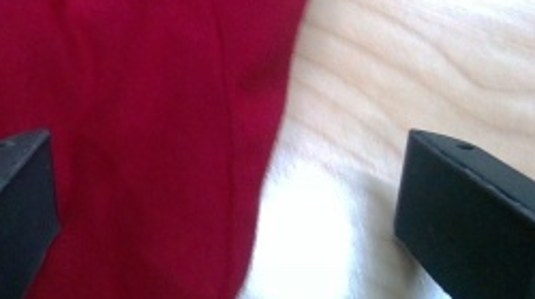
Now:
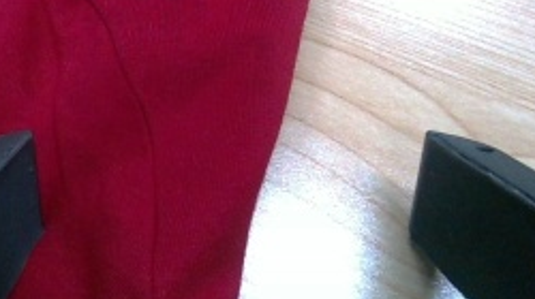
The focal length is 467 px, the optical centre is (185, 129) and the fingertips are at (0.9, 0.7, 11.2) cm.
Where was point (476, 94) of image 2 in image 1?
[472, 38]
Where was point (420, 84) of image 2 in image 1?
[420, 29]
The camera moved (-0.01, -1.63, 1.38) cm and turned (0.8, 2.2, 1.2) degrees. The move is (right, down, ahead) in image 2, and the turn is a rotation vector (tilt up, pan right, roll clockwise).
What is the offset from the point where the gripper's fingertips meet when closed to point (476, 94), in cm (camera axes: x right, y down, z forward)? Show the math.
Match in image 1: (472, 38)
Lens distortion: small
With the camera's turn undone = (472, 38) rotated by (-0.8, -2.2, -1.2) degrees = (445, 41)
Parallax in y = 41 - 94 = -53 px
Pixels from centre = 41 - 129 = -88 px
Depth = (focal length · move down - pixels from centre · move ahead) / parallax = (467 · (-1.63) - (-88) · 1.38) / (-53) = (-761.21 - (-121.44)) / (-53) = -639.77 / (-53) = 12.1 cm
Right of the camera = (x - centre x) · depth / focal length = (476 - 185) · 12.1 / 467 = 7.5 cm
Down from the camera = (y - centre y) · depth / focal length = (94 - 129) · 12.1 / 467 = -0.9 cm
From the fingertips = (right, down, depth) - fingertips = (7.5, -0.9, 12.1) - (0.9, 0.7, 11.2) = (6.6, -1.6, 0.9) cm
Between the fingers? no
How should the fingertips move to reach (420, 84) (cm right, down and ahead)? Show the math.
Match in image 1: (420, 29)
Lens distortion: small
With the camera's turn undone = (420, 29) rotated by (-0.8, -2.2, -1.2) degrees = (395, 33)
Parallax in y = 33 - 84 = -51 px
Pixels from centre = 33 - 129 = -96 px
Depth = (focal length · move down - pixels from centre · move ahead) / parallax = (467 · (-1.63) - (-96) · 1.38) / (-51) = (-761.21 - (-132.48)) / (-51) = -628.73 / (-51) = 12.3 cm
Right of the camera = (x - centre x) · depth / focal length = (420 - 185) · 12.3 / 467 = 6.2 cm
Down from the camera = (y - centre y) · depth / focal length = (84 - 129) · 12.3 / 467 = -1.2 cm
From the fingertips = (right, down, depth) - fingertips = (6.2, -1.2, 12.3) - (0.9, 0.7, 11.2) = (5.3, -1.9, 1.1) cm
Between the fingers? no
